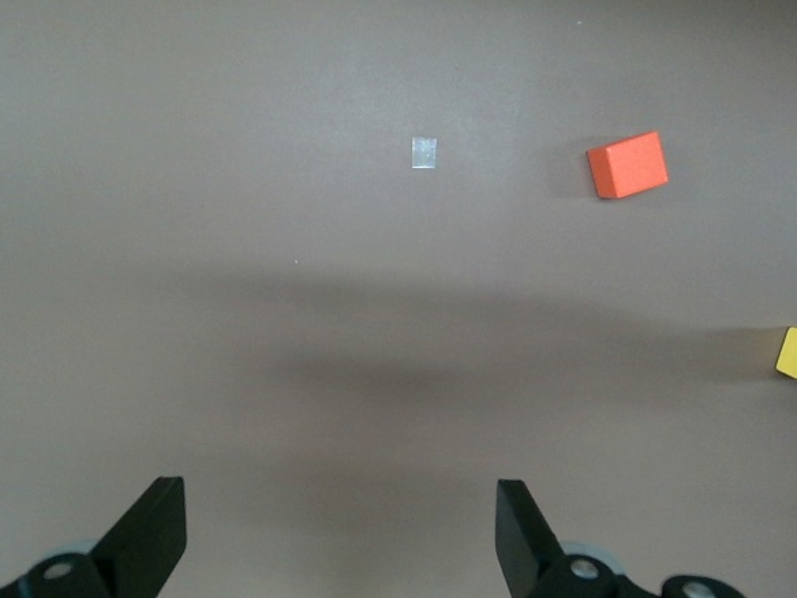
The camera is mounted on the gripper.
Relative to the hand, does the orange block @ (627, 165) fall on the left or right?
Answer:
Right
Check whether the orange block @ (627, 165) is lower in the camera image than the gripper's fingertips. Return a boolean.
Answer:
False
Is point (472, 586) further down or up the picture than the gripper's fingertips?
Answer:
Down
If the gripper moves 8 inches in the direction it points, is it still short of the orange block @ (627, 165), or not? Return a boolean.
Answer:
True
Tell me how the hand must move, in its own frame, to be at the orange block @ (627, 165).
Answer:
9.5 inches right, 5.9 inches up, 13.3 inches forward
